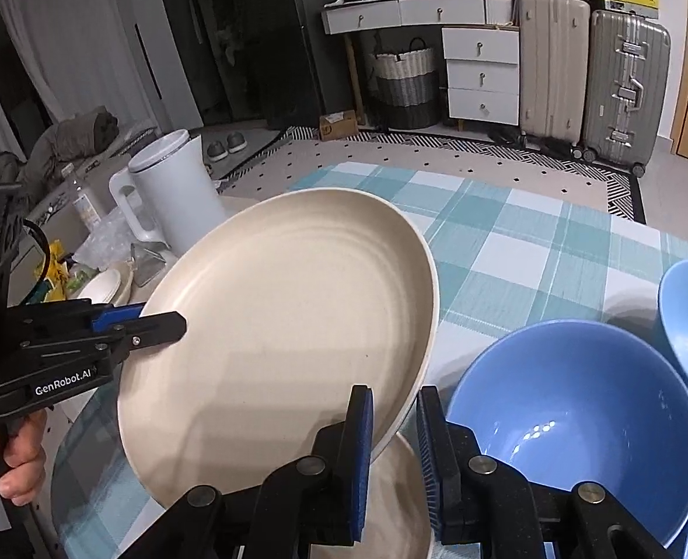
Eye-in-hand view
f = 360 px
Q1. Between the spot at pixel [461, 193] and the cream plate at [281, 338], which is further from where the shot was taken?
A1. The spot at pixel [461, 193] is deeper.

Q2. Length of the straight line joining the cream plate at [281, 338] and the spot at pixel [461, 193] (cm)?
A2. ~45.5 centimeters

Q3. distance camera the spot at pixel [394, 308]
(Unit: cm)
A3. Roughly 14.7 centimeters.

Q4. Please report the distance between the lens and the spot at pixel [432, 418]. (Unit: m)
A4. Maybe 0.085 meters.

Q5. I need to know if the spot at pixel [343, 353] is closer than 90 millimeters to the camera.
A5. no

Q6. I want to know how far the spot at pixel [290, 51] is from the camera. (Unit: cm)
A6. Maybe 199.8 centimeters.

